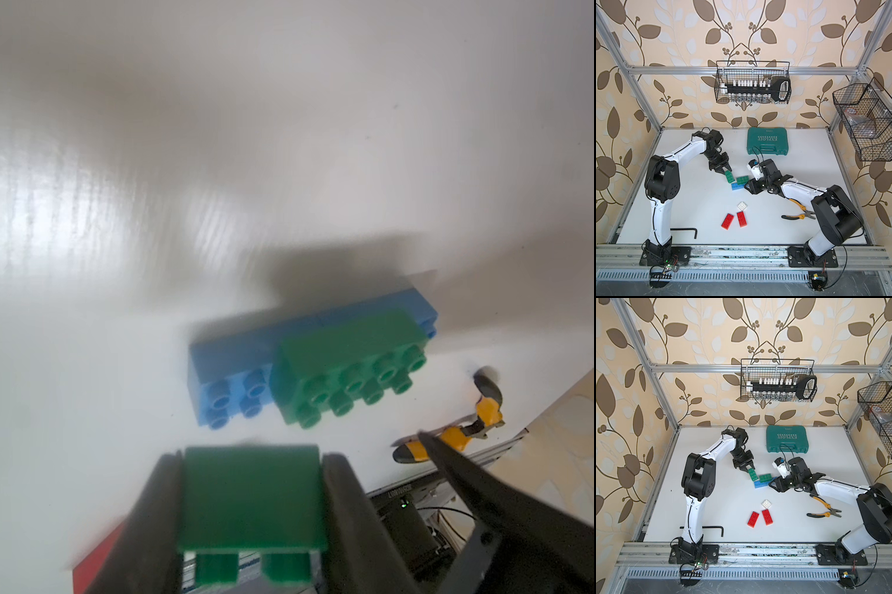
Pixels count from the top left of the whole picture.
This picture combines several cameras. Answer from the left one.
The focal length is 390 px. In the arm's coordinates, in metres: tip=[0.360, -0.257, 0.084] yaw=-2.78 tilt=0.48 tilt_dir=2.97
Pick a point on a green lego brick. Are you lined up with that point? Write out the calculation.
Green lego brick: at (251, 503)
Spot straight below the gripper: (255, 474)
Error right in the picture ≈ -0.005 m
Error up in the picture ≈ 0.013 m (measured parallel to the ground, though from here the point appears below the landing spot)
Picture right, in the arm's axes = (cos(yaw), sin(yaw)) = (cos(-2.78), sin(-2.78)) = (-0.935, -0.354)
Picture up, in the arm's axes = (-sin(yaw), cos(yaw)) = (0.354, -0.935)
Move = error right × picture right + error up × picture up = -0.005 × (-0.935, -0.354) + 0.013 × (0.354, -0.935) = (0.009, -0.010) m
New position = tip + move = (0.360, -0.257) + (0.009, -0.010) = (0.369, -0.267) m
Distance to move = √(0.009² + (-0.010)²) = 0.013 m
Lined up (within 0.02 m)? 0.013 < 0.02, so yes
